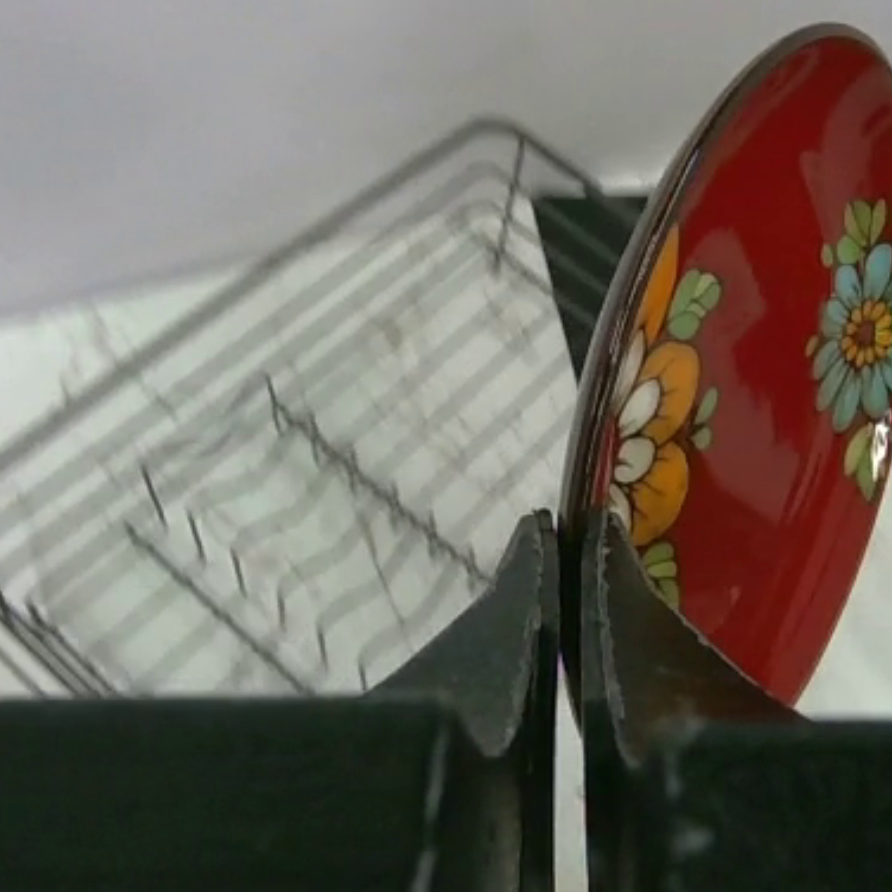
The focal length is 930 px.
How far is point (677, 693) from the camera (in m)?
0.079
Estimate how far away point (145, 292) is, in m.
0.601
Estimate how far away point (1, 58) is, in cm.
44.0
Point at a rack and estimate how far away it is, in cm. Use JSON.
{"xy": [288, 463], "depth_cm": 56.4}
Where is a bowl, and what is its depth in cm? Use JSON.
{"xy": [762, 371], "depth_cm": 19.2}
